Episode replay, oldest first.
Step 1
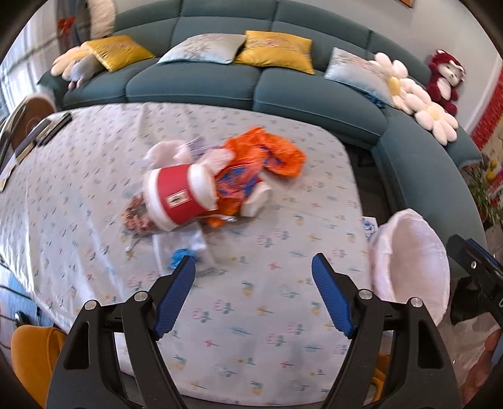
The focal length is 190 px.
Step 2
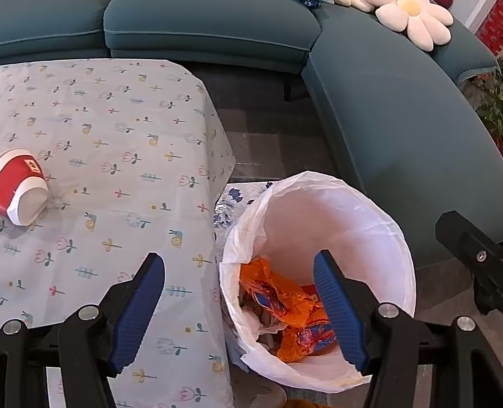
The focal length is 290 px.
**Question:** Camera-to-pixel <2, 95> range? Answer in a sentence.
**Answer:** Pixel <2, 95> sits 30.9 cm from the camera.

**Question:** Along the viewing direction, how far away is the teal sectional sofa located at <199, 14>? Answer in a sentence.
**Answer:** Relative to the camera, the teal sectional sofa located at <199, 14> sits at a depth of 70.5 cm.

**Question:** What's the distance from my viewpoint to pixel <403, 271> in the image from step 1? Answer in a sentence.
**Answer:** From where the picture was taken, pixel <403, 271> in the image from step 1 is about 37.9 cm away.

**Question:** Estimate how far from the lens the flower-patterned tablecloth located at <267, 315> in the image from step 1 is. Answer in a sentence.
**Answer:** Judging by eye, the flower-patterned tablecloth located at <267, 315> in the image from step 1 is 21.6 cm from the camera.

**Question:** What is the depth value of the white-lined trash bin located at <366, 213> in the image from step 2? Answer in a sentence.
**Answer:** The camera sees the white-lined trash bin located at <366, 213> in the image from step 2 at a depth of 37.0 cm.

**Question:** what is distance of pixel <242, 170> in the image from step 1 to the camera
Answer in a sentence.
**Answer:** Pixel <242, 170> in the image from step 1 has a depth from the camera of 28.3 cm.

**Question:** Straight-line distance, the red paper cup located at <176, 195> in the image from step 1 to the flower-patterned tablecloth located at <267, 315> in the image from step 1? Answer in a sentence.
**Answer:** The straight-line distance between the red paper cup located at <176, 195> in the image from step 1 and the flower-patterned tablecloth located at <267, 315> in the image from step 1 is 18.7 cm.

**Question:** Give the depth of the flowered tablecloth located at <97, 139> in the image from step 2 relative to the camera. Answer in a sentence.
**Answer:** Measured from the camera, the flowered tablecloth located at <97, 139> in the image from step 2 is 32.5 cm away.

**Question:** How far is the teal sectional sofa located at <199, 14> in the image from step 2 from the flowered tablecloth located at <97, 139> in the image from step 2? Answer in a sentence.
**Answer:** The actual distance between the teal sectional sofa located at <199, 14> in the image from step 2 and the flowered tablecloth located at <97, 139> in the image from step 2 is close to 61.7 cm.

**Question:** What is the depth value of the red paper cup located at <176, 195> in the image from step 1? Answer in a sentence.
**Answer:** Along the camera's viewing axis, the red paper cup located at <176, 195> in the image from step 1 is 22.0 cm out.

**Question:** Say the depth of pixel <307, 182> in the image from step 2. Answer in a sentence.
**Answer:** Seen from the camera, pixel <307, 182> in the image from step 2 lies at a depth of 34.7 cm.

